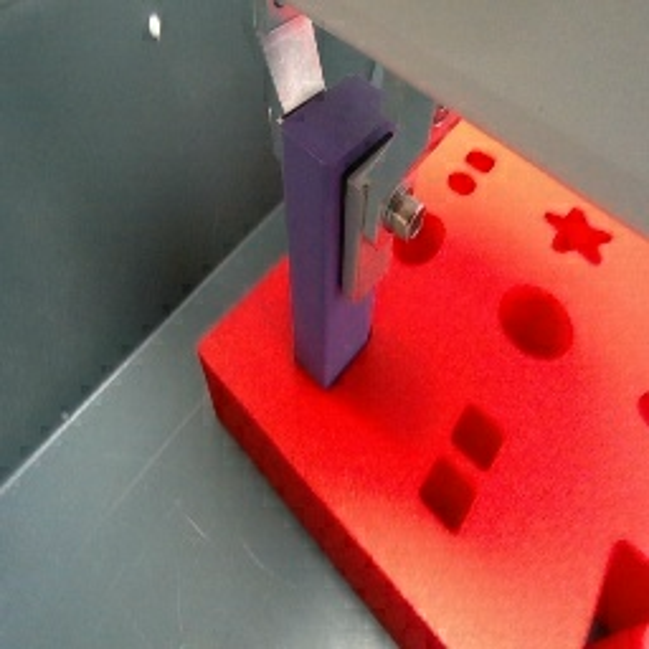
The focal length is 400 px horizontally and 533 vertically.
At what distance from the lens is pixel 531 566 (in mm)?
143

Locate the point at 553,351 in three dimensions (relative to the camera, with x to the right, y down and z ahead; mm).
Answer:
(124, 11, 206)

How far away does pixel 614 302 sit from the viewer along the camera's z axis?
0.665ft

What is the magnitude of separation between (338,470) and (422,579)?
43 millimetres

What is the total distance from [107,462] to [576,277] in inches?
10.50

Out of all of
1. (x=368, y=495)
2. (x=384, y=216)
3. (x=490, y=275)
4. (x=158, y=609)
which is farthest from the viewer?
(x=490, y=275)

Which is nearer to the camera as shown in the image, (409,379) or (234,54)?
(409,379)

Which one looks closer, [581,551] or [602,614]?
[581,551]

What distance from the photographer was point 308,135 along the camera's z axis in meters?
0.124

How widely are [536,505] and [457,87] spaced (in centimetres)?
13.4

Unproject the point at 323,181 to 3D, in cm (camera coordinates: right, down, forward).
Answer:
(0.2, -3.3, 12.1)

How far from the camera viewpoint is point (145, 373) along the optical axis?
0.802 feet

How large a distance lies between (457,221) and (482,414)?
0.097m

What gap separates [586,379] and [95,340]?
0.262m

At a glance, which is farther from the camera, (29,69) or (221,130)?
(221,130)

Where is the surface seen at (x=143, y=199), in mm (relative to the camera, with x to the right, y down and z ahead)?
(-105, -57, 238)

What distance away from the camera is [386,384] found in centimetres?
18.1

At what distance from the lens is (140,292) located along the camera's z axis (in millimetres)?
249

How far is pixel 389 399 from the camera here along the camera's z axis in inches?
6.97

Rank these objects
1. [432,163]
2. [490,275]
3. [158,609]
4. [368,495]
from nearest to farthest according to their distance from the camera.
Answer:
[368,495], [158,609], [490,275], [432,163]

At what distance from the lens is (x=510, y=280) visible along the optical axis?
0.211m

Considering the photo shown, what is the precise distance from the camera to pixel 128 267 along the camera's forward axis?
0.786 ft

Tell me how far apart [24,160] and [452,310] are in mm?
217
